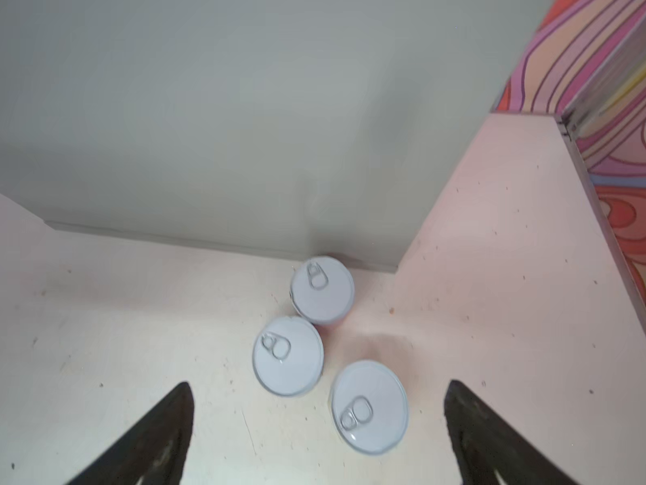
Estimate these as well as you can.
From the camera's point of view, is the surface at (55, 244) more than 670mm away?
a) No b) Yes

a)

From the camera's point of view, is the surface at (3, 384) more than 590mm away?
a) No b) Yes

a)

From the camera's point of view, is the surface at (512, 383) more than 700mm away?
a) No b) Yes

a)

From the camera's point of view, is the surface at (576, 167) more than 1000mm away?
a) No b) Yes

a)

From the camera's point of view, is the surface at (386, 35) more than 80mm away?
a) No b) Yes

b)

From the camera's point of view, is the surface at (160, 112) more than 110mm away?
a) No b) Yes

b)

